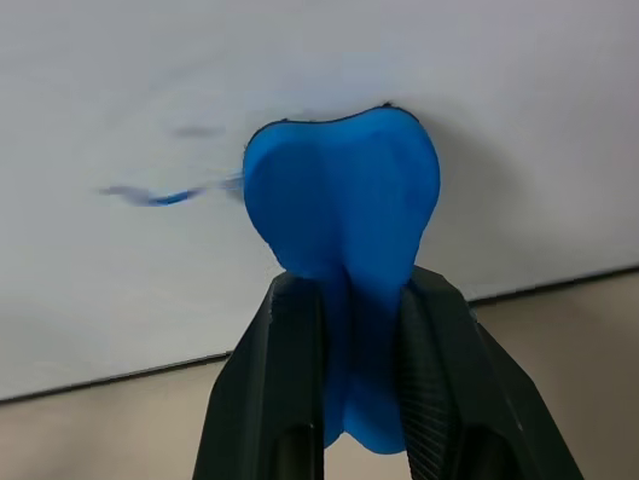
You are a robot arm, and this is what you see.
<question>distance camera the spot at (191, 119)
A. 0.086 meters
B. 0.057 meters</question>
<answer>A. 0.086 meters</answer>
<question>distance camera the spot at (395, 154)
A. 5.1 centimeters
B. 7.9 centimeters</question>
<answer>B. 7.9 centimeters</answer>
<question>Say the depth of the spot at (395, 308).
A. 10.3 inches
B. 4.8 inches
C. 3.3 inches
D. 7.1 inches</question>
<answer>C. 3.3 inches</answer>
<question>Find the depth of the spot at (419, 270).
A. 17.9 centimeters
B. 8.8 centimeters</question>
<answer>B. 8.8 centimeters</answer>
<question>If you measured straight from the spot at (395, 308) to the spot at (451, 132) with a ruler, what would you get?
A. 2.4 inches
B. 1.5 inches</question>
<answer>B. 1.5 inches</answer>
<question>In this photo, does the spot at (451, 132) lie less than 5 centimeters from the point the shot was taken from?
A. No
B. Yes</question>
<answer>A. No</answer>
